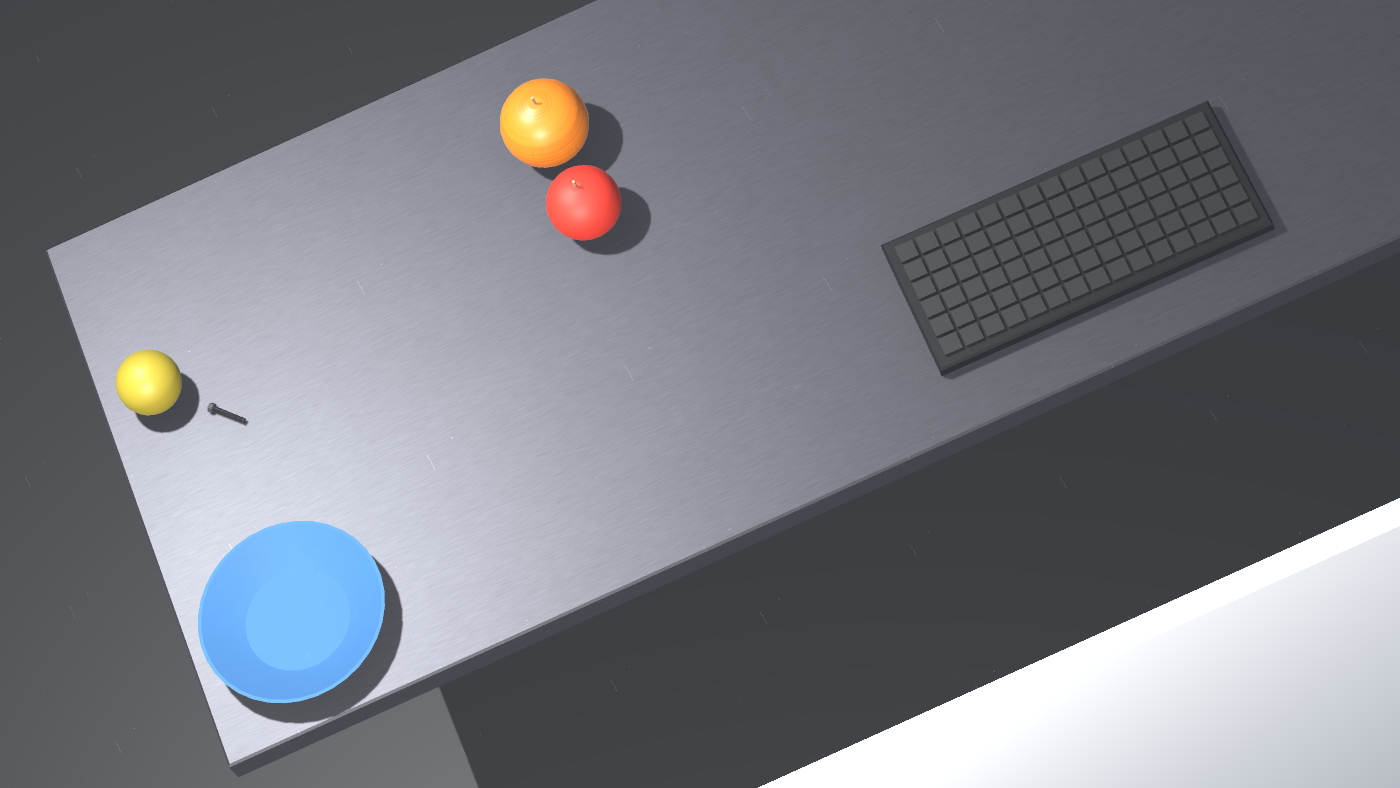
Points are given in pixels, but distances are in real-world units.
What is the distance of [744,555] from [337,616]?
0.965m

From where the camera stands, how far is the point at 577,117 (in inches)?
122.54

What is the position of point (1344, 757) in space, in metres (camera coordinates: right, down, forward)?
(0.558, 0.315, 3.133)

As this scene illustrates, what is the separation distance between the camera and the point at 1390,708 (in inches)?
120.76

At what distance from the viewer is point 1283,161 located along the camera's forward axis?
9.923 feet

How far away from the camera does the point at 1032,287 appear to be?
300.3 cm

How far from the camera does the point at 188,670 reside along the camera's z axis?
399.2 cm

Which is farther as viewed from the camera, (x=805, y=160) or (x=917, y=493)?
(x=917, y=493)

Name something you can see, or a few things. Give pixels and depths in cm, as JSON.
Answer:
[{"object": "ball", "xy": [148, 382], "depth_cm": 308.9}, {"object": "plate", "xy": [291, 611], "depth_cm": 302.9}]

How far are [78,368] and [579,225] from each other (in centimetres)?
126.1

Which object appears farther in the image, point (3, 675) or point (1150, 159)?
point (3, 675)

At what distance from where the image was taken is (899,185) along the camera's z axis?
3085mm

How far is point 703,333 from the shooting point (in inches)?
120.65

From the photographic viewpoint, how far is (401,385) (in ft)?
10.172

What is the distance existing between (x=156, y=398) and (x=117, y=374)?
0.042 meters

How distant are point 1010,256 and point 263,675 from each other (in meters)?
0.712

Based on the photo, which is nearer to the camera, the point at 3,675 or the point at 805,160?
the point at 805,160

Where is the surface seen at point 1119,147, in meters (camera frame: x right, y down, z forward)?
(0.353, -0.207, 3.044)
